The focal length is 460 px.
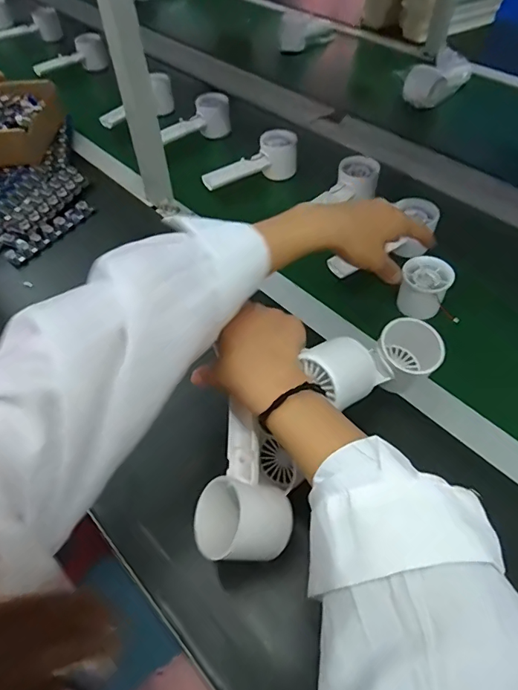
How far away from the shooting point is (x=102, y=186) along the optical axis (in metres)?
0.717

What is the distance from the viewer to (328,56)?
1.152 m

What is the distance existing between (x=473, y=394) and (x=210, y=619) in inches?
25.08

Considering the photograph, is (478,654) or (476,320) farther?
(476,320)

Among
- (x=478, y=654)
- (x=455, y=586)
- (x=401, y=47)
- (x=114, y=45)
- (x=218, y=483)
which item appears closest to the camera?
(x=478, y=654)

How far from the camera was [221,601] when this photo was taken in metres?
0.419

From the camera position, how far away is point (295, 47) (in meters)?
1.024

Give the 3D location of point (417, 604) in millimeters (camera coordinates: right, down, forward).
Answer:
(75, 123, 211)

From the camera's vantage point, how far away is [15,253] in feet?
2.115

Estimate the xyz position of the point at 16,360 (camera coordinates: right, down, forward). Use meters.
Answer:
(-0.138, 0.009, 0.261)

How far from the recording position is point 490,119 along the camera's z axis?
820mm

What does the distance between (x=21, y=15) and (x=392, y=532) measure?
1602 millimetres

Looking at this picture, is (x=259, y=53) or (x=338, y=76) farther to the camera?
(x=259, y=53)

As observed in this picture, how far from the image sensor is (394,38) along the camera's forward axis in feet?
3.530

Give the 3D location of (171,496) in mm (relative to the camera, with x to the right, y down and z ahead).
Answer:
(-87, 151, 452)

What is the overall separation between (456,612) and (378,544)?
4.5 centimetres

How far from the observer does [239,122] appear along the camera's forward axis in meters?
0.820

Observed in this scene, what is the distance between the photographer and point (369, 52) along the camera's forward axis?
3.659ft

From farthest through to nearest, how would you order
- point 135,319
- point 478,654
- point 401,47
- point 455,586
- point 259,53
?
point 259,53 > point 401,47 > point 135,319 > point 455,586 > point 478,654

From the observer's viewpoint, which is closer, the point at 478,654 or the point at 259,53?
the point at 478,654

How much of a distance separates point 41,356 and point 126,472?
220 mm

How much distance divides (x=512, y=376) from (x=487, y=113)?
473 mm

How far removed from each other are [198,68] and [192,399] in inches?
55.52
